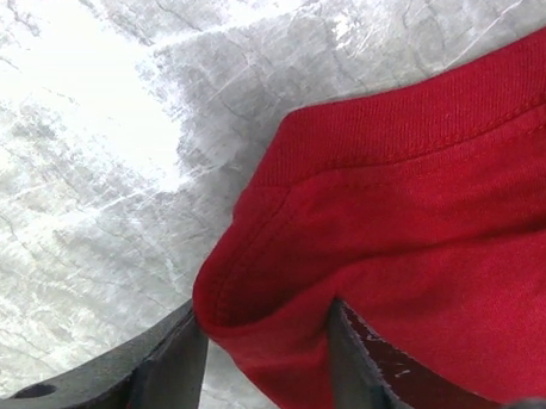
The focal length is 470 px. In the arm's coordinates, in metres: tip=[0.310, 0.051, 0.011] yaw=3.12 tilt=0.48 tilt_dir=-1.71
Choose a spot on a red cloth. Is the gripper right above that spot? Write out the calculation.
Red cloth: at (482, 205)
Where the gripper would land: (267, 308)
Gap right in the picture: about 0.065 m
Gap up in the picture: about 0.033 m
Picture right, in the arm's axes = (cos(yaw), sin(yaw)) = (cos(3.12), sin(3.12)) = (-1.000, 0.022)
Picture up, in the arm's axes = (-sin(yaw), cos(yaw)) = (-0.022, -1.000)
Move = gap right * picture right + gap up * picture up = 0.065 * (-1.000, 0.022) + 0.033 * (-0.022, -1.000) = (-0.066, -0.032) m
Target = tip + move = (0.310, 0.051) + (-0.066, -0.032) = (0.244, 0.019) m
Length of the move = sqrt((-0.066)^2 + (-0.032)^2) = 0.073 m
Lined up (within 0.02 m)? 0.073 >= 0.02, so no
